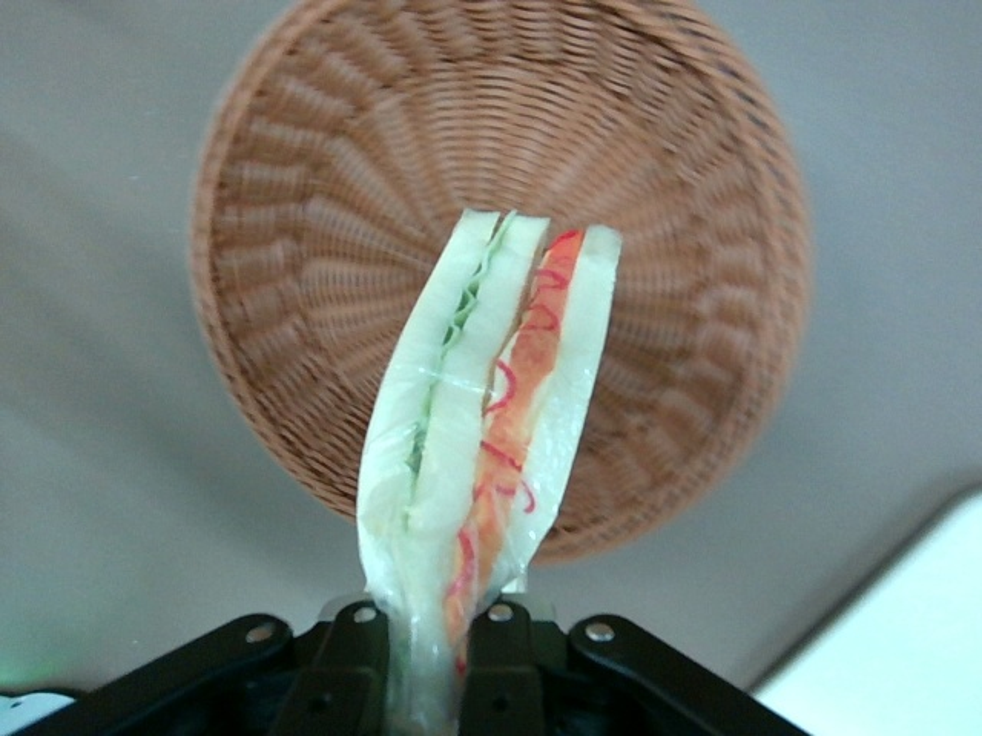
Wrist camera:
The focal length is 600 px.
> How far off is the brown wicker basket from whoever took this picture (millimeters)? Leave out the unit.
311
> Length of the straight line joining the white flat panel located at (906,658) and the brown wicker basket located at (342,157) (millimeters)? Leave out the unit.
431
